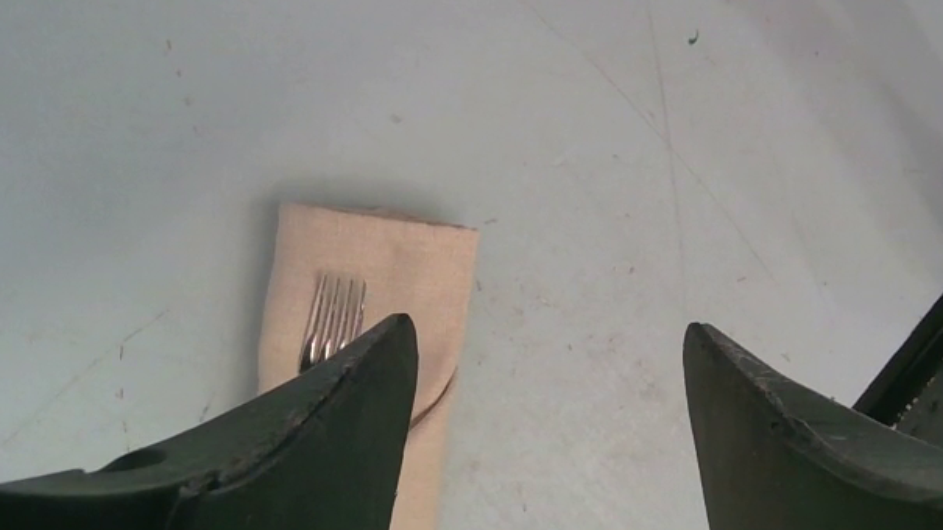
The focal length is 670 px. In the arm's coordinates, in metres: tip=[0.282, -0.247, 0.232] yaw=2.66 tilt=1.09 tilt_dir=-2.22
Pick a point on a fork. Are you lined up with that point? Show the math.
Fork: pixel (335, 323)
Going straight down, the gripper lands at: (430, 362)
Offset right in the picture ≈ -0.045 m
Offset up in the picture ≈ 0.018 m
Picture right, in the arm's axes = (cos(yaw), sin(yaw)) = (cos(2.66), sin(2.66)) = (-0.886, 0.463)
Picture up, in the arm's axes = (-sin(yaw), cos(yaw)) = (-0.463, -0.886)
Move = offset right × picture right + offset up × picture up = -0.045 × (-0.886, 0.463) + 0.018 × (-0.463, -0.886) = (0.032, -0.037) m
New position = tip + move = (0.282, -0.247) + (0.032, -0.037) = (0.314, -0.284) m
Distance to move = √(0.032² + (-0.037)²) = 0.049 m
Lined up (within 0.02 m)? 0.049 ≥ 0.02, so no
